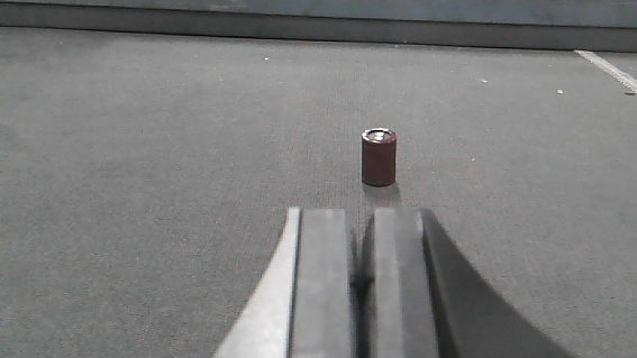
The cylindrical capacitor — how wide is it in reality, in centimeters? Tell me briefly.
2.8 cm, roughly.

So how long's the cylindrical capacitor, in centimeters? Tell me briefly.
5.0 cm.

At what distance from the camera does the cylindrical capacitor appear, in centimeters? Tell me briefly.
Somewhere near 45.7 cm.

